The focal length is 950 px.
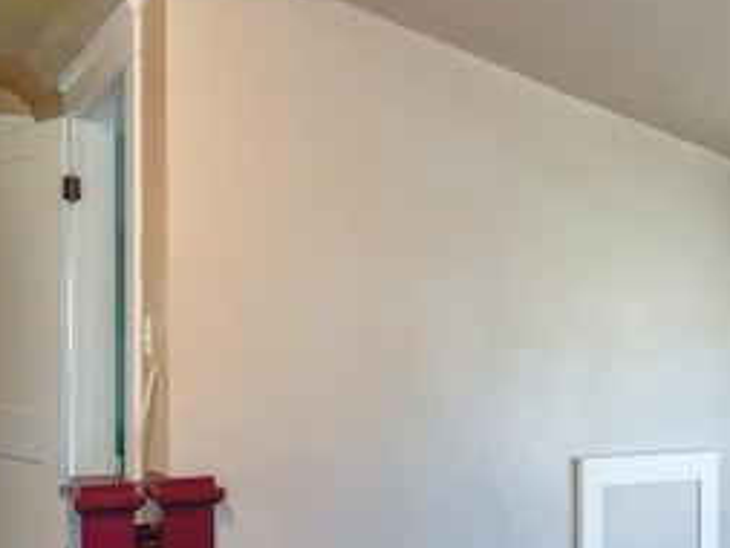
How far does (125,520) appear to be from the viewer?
230cm

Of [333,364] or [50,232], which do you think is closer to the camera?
[333,364]

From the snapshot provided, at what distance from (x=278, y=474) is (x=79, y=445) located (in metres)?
1.20

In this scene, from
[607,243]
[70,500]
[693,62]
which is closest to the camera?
[70,500]

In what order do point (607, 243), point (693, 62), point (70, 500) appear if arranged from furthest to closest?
point (607, 243), point (693, 62), point (70, 500)

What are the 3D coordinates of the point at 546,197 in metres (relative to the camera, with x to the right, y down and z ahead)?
(0.52, -0.22, 3.10)

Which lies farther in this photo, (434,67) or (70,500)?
(434,67)

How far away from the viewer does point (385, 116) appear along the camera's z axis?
282 centimetres

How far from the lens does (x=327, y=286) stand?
267 cm

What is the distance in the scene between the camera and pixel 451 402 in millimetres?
2866

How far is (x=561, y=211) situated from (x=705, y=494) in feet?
3.49

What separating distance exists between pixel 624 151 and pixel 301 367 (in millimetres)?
1294

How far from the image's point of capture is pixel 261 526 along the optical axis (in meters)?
2.50

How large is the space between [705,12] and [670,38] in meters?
0.17

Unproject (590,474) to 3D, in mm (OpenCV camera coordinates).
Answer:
(670, 627, 3098)

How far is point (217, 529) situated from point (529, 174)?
4.70 feet

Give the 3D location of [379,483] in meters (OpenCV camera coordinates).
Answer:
(0.04, 0.59, 2.71)

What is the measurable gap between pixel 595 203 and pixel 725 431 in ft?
2.97

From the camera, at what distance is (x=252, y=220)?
2.57 meters

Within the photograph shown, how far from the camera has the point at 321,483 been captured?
8.58 feet

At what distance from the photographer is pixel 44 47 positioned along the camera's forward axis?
353 centimetres

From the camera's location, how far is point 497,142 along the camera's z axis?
9.89 feet

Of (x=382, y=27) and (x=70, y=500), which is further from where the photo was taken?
(x=382, y=27)
